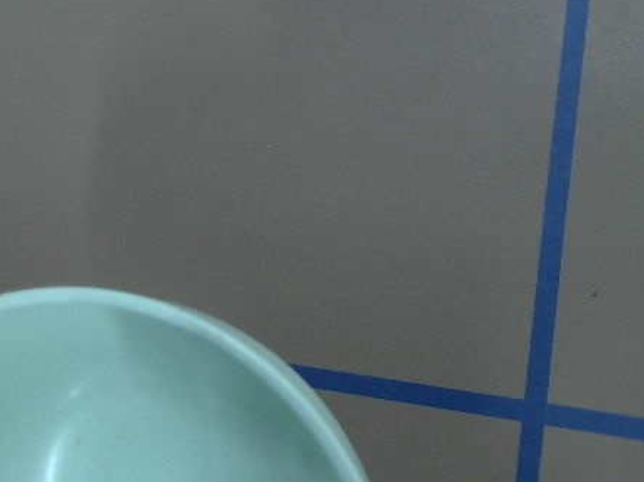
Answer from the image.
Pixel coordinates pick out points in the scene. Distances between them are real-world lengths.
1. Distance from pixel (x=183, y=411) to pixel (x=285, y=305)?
A straight line from pixel (x=285, y=305) to pixel (x=183, y=411) would be 5.9 inches long.
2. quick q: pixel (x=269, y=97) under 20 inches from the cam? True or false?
True.
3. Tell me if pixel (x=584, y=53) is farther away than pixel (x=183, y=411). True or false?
True.
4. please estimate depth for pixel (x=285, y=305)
By my estimate, pixel (x=285, y=305) is 13.5 inches from the camera.
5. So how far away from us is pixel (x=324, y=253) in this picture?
In this image, the depth of pixel (x=324, y=253) is roughly 13.3 inches.
